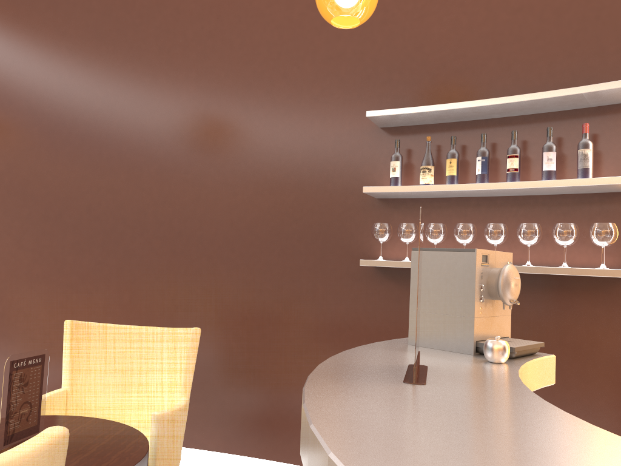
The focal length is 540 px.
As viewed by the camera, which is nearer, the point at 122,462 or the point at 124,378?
the point at 122,462

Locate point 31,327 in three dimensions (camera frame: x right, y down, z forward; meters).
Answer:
(-2.00, 0.68, 3.85)

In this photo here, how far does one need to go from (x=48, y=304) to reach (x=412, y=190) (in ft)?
8.84

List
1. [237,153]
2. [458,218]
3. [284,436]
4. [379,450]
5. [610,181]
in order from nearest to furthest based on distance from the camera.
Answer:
1. [379,450]
2. [610,181]
3. [458,218]
4. [284,436]
5. [237,153]

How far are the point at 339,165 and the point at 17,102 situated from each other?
246cm

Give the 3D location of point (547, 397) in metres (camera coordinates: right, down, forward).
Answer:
(1.22, 0.85, 2.77)

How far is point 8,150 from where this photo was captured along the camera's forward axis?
3.95 metres

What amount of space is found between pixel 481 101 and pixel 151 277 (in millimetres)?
2434

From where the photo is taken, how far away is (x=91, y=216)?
3858 mm

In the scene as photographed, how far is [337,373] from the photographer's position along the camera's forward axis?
4.30 ft

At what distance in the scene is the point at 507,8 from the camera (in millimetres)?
3046

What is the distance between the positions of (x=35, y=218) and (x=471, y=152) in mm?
3051

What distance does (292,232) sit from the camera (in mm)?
3527

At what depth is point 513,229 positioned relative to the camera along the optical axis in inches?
116

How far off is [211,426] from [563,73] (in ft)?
9.91

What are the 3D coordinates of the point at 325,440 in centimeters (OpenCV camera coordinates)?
(2, 31, 80)

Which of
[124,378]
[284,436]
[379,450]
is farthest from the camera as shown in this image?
[284,436]

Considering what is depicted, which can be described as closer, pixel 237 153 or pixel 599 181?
pixel 599 181

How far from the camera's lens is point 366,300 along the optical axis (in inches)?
130

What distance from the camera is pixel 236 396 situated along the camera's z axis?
3.56 m

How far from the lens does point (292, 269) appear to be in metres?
3.51

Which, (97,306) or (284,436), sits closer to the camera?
(284,436)

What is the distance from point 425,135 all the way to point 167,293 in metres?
2.02
